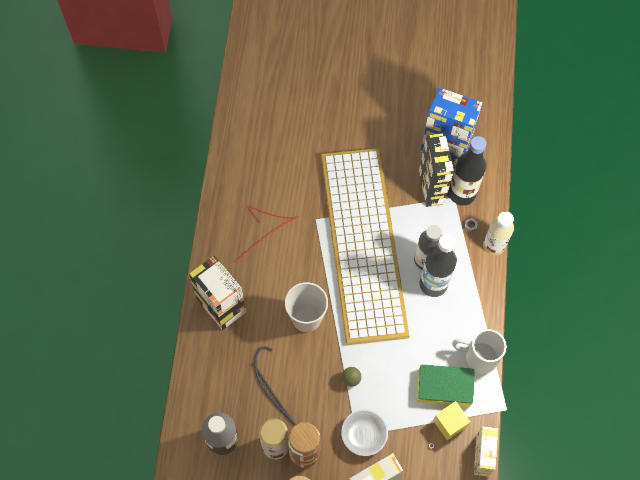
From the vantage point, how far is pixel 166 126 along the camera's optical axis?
331.8 cm

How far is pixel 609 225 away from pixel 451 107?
1308 millimetres

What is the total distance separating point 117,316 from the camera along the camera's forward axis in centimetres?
307.0

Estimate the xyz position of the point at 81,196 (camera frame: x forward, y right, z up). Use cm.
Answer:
(322.0, -75.5, 13.8)

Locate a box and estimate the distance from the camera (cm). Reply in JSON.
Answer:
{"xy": [218, 292], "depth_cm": 195.4}

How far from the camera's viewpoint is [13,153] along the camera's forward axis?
3.28 meters

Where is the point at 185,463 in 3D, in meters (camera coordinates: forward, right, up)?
(1.979, -0.262, -0.435)

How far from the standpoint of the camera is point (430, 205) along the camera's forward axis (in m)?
2.18

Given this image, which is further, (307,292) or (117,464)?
(117,464)

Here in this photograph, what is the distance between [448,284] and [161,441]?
0.65 meters

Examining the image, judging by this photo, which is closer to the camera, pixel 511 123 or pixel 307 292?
pixel 307 292

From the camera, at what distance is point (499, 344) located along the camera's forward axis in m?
2.02

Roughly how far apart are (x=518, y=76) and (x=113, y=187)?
138.4cm

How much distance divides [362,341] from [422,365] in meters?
0.13

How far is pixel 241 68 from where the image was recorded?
232.0 centimetres

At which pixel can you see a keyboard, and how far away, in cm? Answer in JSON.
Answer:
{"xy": [364, 247], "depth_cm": 213.7}

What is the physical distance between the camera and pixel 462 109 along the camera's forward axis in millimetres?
2077

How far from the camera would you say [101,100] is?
3.35 m

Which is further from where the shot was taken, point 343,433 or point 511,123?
point 511,123
